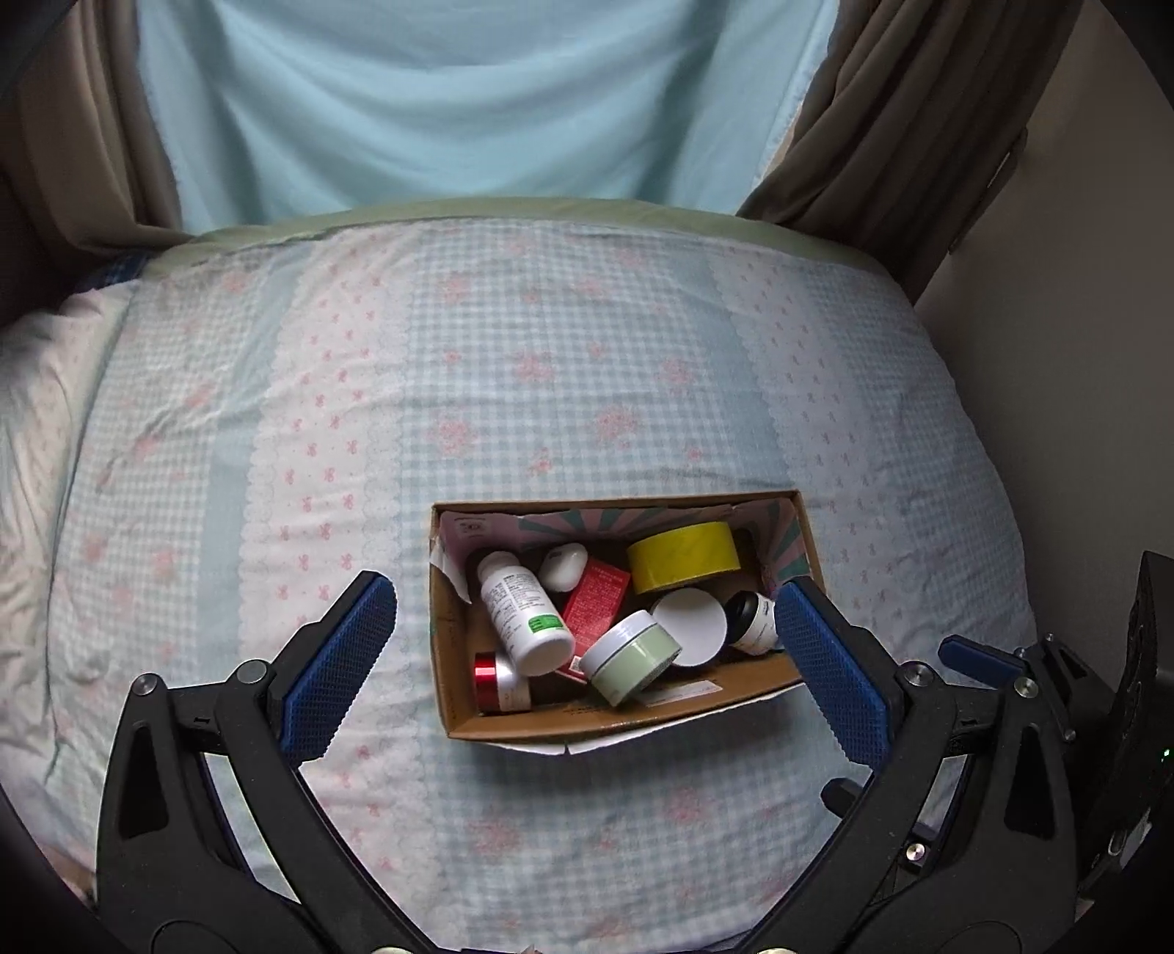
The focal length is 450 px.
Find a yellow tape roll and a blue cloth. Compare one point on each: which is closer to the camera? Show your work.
Yellow tape roll: at (687, 555), depth ≈ 34.0 cm
Blue cloth: at (483, 107), depth ≈ 63.6 cm
Compare the depths: 34.0 < 63.6
Closer to the camera: yellow tape roll
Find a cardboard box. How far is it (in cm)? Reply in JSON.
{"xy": [772, 534], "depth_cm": 40.7}
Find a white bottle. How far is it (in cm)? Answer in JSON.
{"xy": [536, 637], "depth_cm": 29.3}
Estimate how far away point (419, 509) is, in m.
0.404
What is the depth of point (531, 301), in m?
0.535
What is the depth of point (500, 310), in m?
0.522
